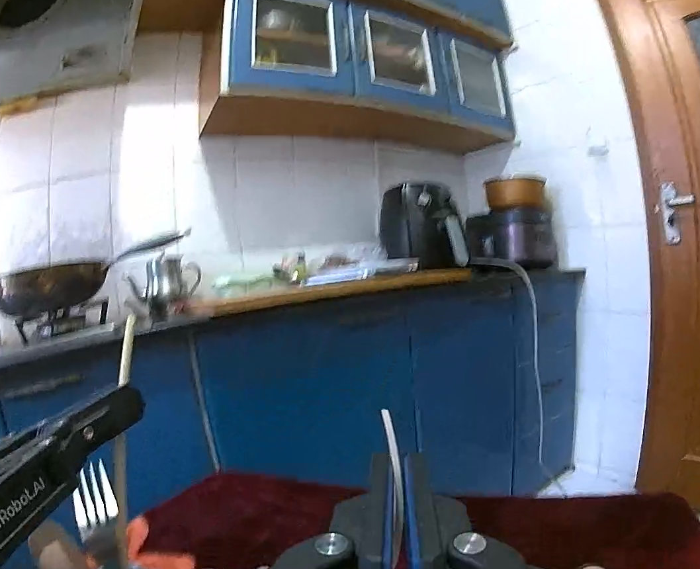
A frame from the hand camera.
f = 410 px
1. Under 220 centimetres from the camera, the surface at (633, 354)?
Yep
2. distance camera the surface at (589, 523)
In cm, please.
The surface at (589, 523) sits about 26.3 centimetres away.
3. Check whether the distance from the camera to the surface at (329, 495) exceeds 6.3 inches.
Yep
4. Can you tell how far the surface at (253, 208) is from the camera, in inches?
The surface at (253, 208) sits about 48.9 inches away.
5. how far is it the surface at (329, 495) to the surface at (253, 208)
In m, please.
Roughly 1.012 metres.
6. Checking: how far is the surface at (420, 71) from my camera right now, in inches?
Approximately 47.4 inches.
